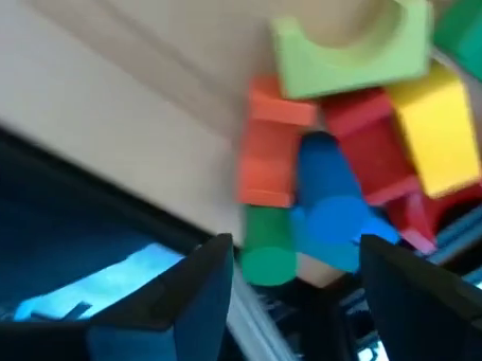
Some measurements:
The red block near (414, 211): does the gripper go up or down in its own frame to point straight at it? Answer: down
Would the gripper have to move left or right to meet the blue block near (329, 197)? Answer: right
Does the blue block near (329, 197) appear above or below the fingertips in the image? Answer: above
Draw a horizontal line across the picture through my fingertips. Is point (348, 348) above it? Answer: no
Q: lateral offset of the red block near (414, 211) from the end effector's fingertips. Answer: right by 7.8 cm
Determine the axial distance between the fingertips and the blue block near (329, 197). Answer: 6.9 cm
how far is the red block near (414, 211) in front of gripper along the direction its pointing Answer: 9.3 cm
